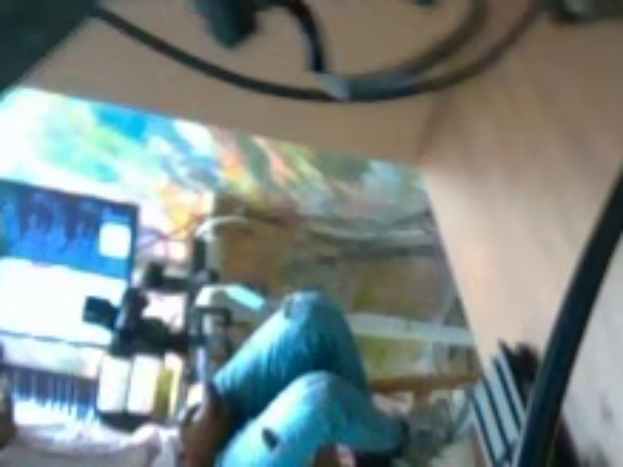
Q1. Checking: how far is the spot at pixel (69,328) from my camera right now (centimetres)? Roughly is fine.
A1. Approximately 242 cm.

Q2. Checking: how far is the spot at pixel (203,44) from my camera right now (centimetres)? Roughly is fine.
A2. Approximately 83 cm.

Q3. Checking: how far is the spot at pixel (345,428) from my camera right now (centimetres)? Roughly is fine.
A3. Approximately 171 cm.

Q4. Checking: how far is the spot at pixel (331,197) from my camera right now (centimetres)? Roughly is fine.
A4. Approximately 276 cm.

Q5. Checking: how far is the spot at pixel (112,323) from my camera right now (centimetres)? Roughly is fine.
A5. Approximately 228 cm.

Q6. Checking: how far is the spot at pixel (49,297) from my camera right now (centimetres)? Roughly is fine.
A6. Approximately 244 cm.

